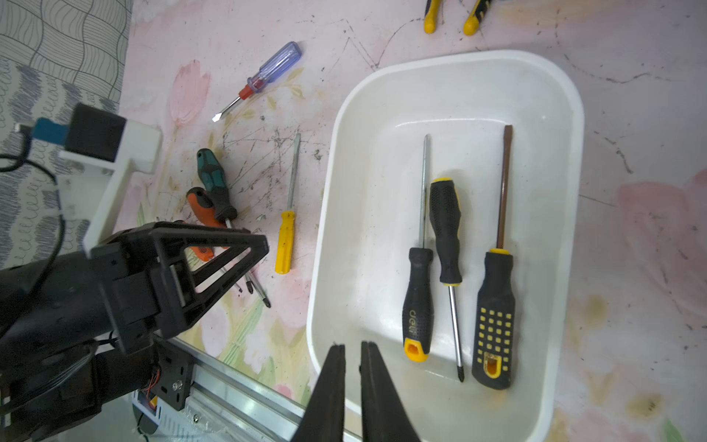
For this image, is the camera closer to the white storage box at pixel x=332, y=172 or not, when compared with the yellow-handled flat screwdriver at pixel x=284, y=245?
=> Yes.
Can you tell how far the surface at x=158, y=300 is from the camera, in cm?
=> ~15.9 centimetres.
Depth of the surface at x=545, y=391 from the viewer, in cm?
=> ~13.6 centimetres.
